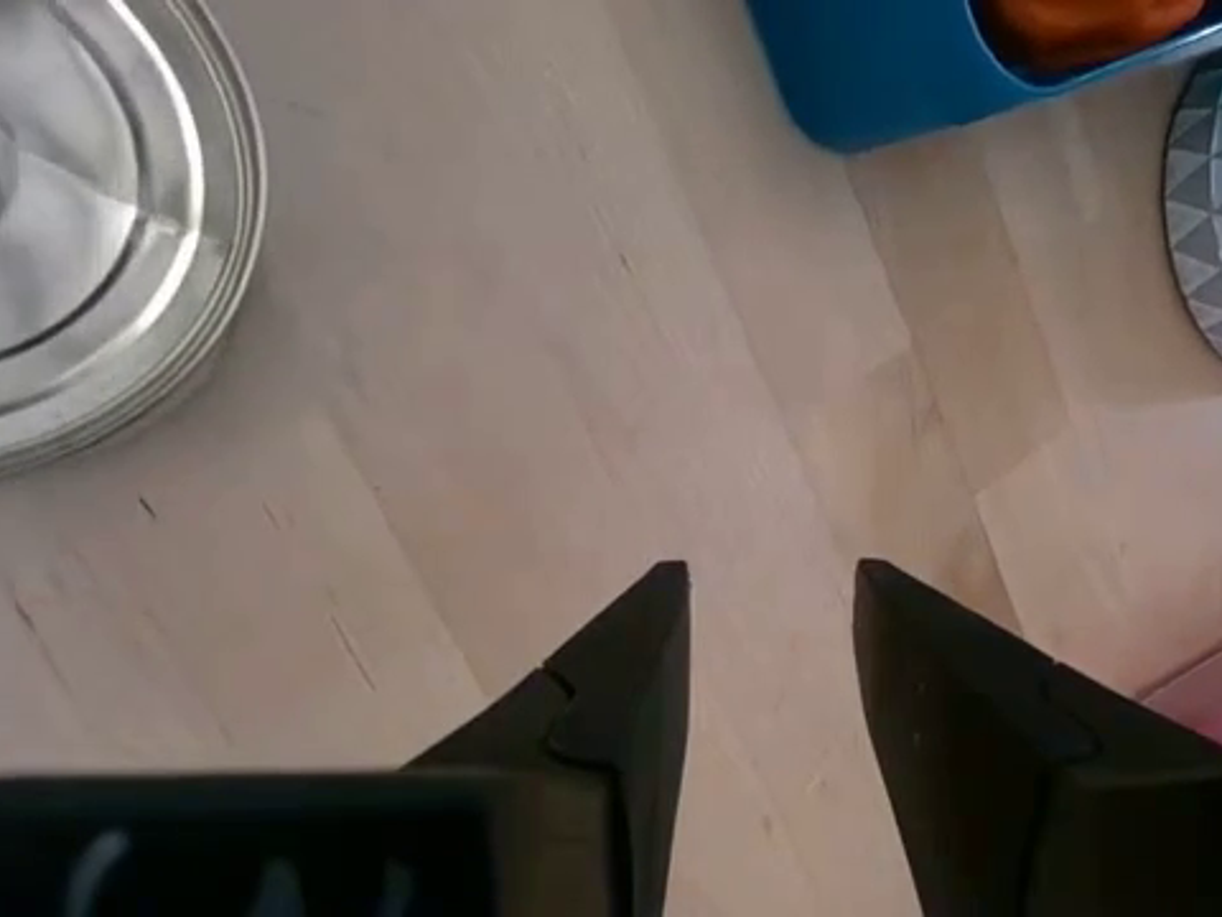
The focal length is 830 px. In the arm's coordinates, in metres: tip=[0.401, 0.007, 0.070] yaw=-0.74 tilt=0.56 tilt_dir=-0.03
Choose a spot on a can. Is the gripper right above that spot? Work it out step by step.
Can: at (21, 230)
Spot straight below the gripper: (591, 539)
Offset right in the picture ≈ -0.101 m
Offset up in the picture ≈ 0.056 m
Picture right, in the arm's axes = (cos(yaw), sin(yaw)) = (cos(-0.74), sin(-0.74)) = (0.738, -0.674)
Picture up, in the arm's axes = (-sin(yaw), cos(yaw)) = (0.674, 0.738)
Move = offset right × picture right + offset up × picture up = -0.101 × (0.738, -0.674) + 0.056 × (0.674, 0.738) = (-0.037, 0.109) m
Target = tip + move = (0.401, 0.007) + (-0.037, 0.109) = (0.364, 0.116) m
Length of the move = √((-0.037)² + 0.109²) = 0.115 m
Lined up (within 0.02 m)? 0.115 ≥ 0.02, so no
